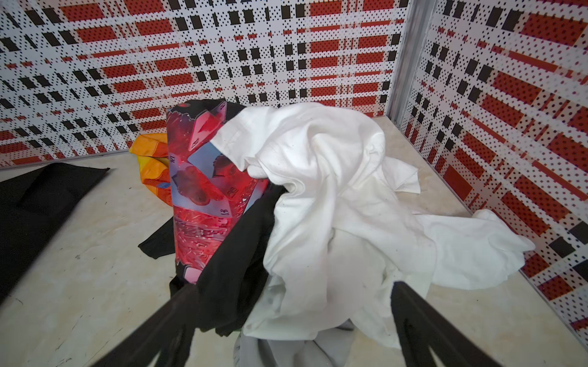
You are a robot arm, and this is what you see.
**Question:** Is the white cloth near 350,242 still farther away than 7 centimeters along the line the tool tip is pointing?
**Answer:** Yes

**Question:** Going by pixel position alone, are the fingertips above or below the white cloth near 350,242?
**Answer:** Below

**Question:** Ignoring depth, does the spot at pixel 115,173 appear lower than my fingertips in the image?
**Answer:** No

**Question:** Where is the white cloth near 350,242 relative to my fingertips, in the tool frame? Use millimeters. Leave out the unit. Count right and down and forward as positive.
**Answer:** 62, 78, 116

